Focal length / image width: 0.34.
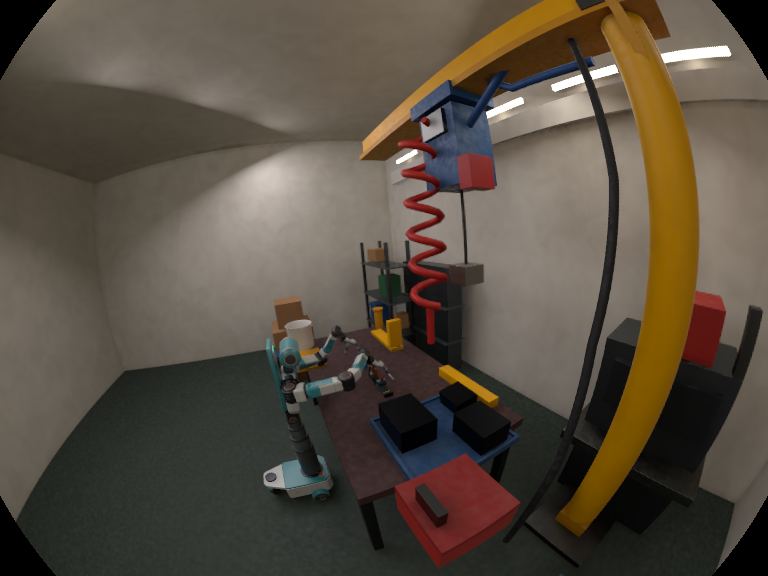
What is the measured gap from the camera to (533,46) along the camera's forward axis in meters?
0.821

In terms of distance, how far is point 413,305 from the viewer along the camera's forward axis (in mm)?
4140

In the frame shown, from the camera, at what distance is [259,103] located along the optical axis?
265.1 cm

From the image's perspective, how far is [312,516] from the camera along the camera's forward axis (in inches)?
57.03

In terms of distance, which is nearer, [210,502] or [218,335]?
[210,502]

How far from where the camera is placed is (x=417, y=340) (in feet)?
13.955

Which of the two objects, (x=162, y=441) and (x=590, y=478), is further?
(x=162, y=441)

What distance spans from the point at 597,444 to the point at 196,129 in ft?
18.449

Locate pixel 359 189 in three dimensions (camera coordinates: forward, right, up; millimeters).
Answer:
(5065, -497, 1996)

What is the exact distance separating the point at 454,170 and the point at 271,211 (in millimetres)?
3861

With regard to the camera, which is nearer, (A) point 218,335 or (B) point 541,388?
(B) point 541,388

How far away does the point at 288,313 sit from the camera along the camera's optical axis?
11.866 feet

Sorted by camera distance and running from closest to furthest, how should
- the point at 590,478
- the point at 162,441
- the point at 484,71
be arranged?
the point at 590,478 < the point at 484,71 < the point at 162,441

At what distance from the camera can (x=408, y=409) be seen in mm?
1359

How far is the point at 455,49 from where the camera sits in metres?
1.907

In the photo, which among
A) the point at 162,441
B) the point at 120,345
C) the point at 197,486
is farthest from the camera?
the point at 120,345

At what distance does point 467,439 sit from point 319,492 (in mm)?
1305

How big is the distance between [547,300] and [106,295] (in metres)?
7.342

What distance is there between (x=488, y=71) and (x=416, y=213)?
10.711 feet

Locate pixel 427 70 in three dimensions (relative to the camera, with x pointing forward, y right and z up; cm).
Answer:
(237.4, 52.2, 261.2)

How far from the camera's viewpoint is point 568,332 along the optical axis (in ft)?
6.949

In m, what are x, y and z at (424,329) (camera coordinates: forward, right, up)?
(3.984, 0.623, -0.639)

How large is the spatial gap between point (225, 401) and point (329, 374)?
212.2cm
